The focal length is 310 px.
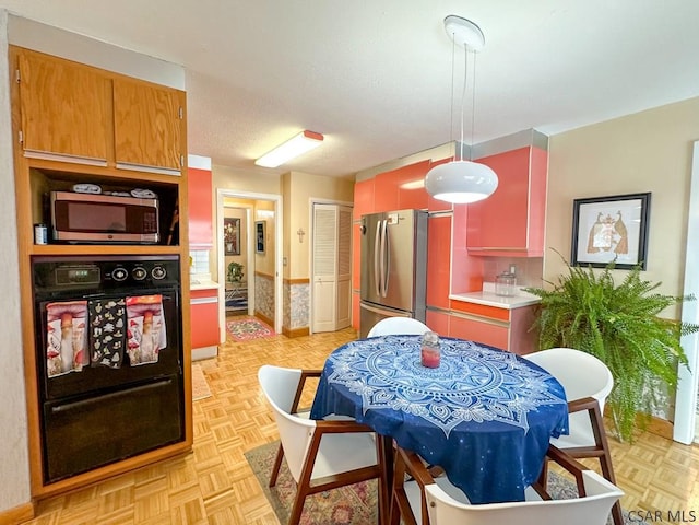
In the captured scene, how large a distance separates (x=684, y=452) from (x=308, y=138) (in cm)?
357

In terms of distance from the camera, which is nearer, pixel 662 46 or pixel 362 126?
pixel 662 46

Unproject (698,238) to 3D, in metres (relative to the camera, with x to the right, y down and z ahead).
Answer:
(2.33, -0.16, 2.09)

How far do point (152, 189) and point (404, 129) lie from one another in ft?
6.64

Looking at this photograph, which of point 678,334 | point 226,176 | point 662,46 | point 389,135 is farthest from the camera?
point 226,176

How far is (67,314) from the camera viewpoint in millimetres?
1543

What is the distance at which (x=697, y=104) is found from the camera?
208 cm

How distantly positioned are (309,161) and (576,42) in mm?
2754

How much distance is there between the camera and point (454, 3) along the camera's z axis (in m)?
1.33

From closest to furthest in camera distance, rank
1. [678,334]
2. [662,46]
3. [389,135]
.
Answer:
[662,46] → [678,334] → [389,135]

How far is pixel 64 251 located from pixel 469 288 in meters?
3.17

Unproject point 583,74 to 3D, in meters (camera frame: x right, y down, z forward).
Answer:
(1.38, -1.11, 1.85)

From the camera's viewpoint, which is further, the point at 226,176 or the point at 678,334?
the point at 226,176

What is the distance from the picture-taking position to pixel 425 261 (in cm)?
331

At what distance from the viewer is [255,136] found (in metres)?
2.95

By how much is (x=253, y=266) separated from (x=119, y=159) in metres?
4.09

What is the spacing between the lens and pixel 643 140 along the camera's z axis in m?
2.30

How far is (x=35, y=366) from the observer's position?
150cm

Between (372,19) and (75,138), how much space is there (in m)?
1.53

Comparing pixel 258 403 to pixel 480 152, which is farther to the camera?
pixel 480 152

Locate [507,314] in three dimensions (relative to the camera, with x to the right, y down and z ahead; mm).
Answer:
(1303, 428, 2590)

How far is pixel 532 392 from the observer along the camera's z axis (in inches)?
50.3

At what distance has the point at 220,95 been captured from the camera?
2182 millimetres
